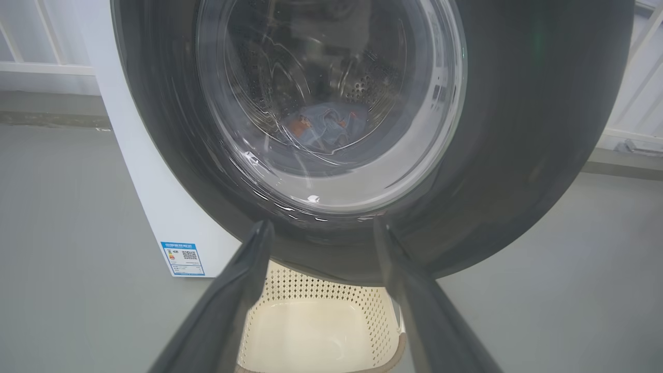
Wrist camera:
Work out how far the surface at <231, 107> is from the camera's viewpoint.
About 37.4 cm.
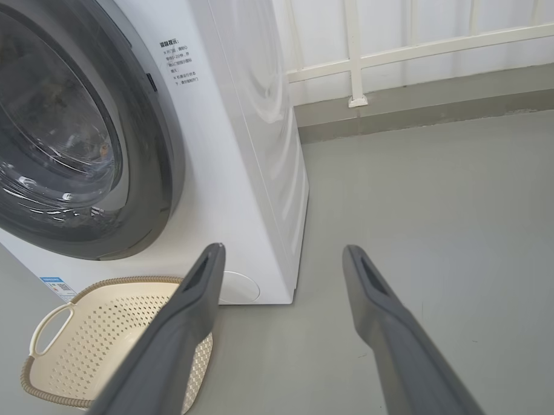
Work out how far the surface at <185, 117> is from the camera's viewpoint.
About 35.0 cm.
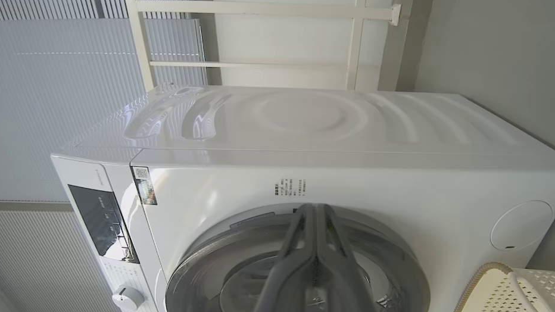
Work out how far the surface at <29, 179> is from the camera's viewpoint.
About 149.4 cm.
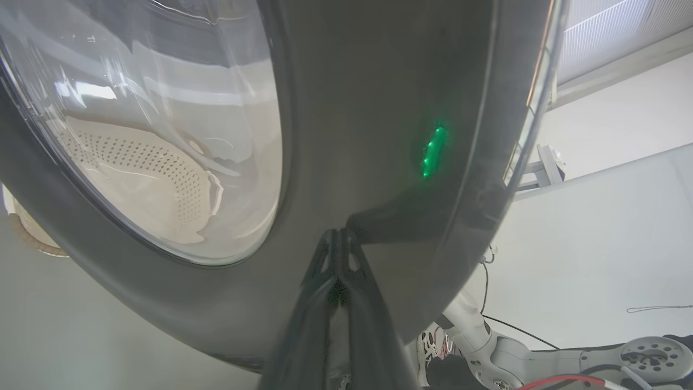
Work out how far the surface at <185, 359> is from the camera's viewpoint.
About 48.8 cm.
